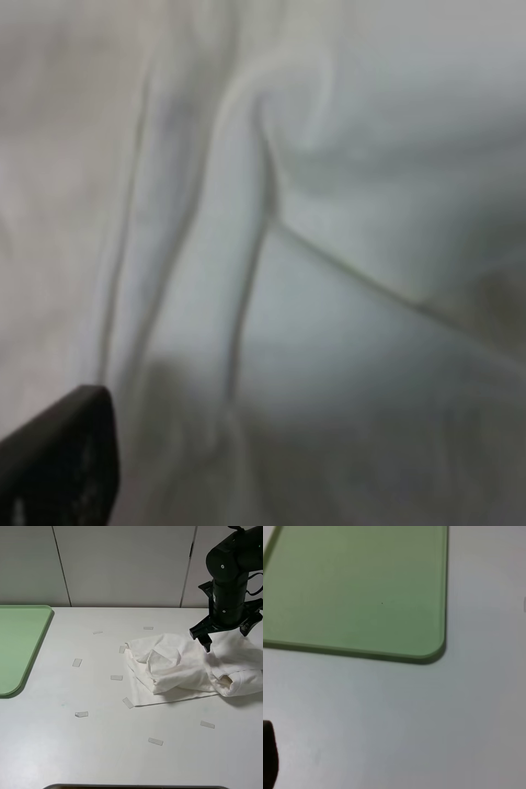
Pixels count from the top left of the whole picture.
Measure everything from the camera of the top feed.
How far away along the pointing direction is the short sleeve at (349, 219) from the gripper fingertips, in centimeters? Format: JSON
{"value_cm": 5.5}
